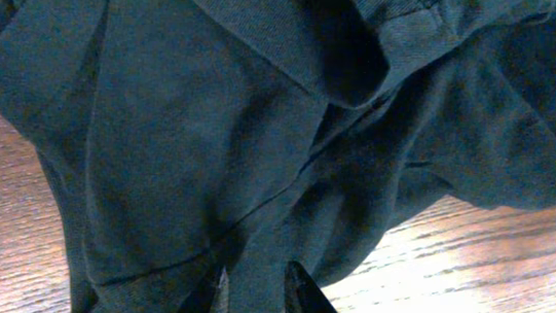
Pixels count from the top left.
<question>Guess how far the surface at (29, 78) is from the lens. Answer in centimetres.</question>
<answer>Roughly 10.3cm from the viewpoint.</answer>
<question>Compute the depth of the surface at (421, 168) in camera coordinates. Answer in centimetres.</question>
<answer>I'd say 14.0cm.</answer>
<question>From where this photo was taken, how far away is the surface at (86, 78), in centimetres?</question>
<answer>It's about 10.8cm away.</answer>
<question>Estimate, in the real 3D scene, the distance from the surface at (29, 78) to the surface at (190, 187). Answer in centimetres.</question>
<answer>It's about 6.3cm.</answer>
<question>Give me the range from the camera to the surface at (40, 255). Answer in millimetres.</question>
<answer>Its depth is about 114mm.</answer>
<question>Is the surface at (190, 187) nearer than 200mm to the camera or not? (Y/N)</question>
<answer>Y</answer>
